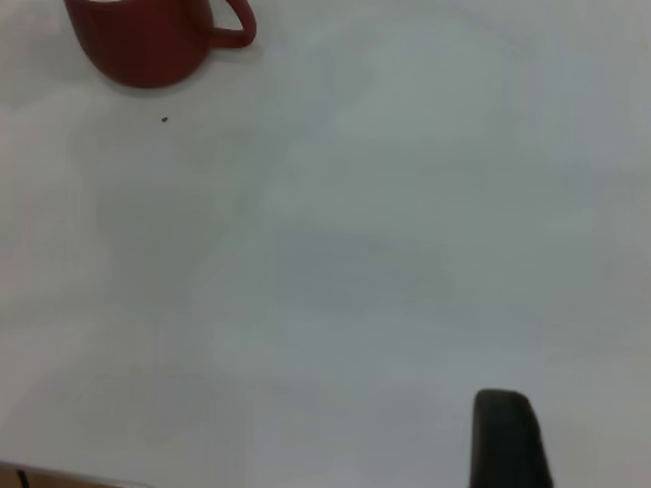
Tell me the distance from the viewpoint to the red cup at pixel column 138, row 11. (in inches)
About 21.1 inches.

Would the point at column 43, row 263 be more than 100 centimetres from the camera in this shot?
No.

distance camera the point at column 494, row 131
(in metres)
About 0.572 metres.

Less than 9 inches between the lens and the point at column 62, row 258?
No.

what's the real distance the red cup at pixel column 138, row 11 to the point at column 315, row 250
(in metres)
About 0.188 metres.

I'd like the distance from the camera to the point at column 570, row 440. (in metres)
About 0.469 metres.

